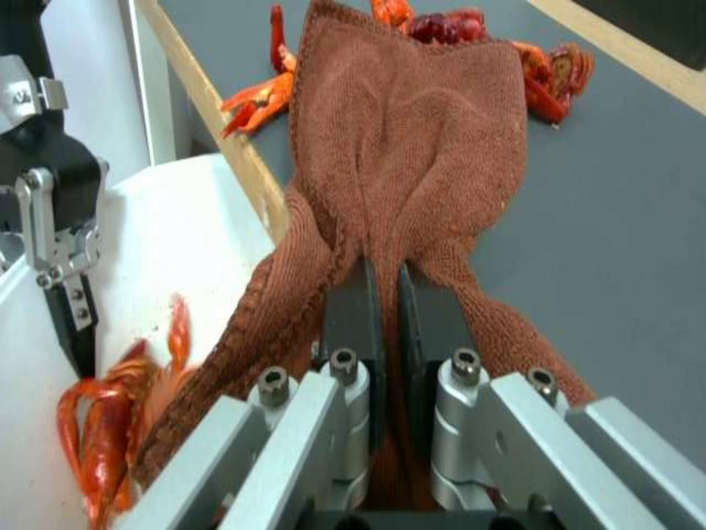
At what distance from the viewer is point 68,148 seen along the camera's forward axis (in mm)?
215

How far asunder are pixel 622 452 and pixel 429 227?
0.262 feet

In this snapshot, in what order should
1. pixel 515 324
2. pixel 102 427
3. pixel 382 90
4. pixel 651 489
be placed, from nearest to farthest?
pixel 651 489, pixel 515 324, pixel 382 90, pixel 102 427

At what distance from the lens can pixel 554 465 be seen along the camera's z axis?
0.061 m

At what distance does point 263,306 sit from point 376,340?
4.5cm

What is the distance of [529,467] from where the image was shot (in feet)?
0.219

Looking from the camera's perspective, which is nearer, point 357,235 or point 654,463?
point 654,463

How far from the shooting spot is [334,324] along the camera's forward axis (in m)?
0.101

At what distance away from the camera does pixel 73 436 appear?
23.5 centimetres

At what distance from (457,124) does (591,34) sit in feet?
1.316

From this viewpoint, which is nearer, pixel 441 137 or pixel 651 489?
pixel 651 489

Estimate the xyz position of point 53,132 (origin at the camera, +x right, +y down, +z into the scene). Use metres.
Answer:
(-0.179, -0.060, 0.214)

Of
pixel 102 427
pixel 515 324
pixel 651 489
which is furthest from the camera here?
pixel 102 427

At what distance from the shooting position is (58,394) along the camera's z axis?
0.766 ft

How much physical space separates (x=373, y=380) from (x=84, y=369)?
247 millimetres

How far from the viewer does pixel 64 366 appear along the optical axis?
0.239 meters

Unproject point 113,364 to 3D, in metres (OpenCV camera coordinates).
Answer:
(-0.177, 0.055, 0.263)

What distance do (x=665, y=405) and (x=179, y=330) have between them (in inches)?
11.80

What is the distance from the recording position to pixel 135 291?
0.270m

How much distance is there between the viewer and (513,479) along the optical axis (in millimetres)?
72

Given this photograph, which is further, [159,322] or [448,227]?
[159,322]

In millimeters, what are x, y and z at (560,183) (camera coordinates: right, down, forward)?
(126, -37, 216)
